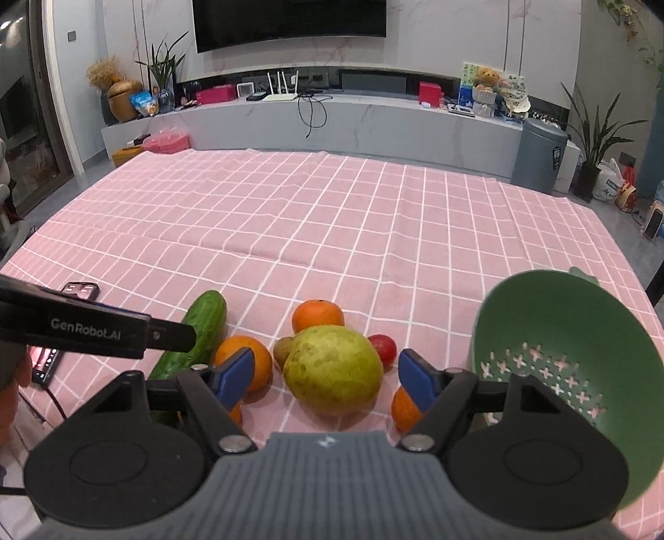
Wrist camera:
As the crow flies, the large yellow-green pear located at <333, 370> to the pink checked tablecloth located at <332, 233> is 0.232 metres.
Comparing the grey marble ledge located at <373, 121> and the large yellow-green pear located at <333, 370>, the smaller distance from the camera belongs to the large yellow-green pear.
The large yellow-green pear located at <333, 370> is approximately 0.064 metres in width.
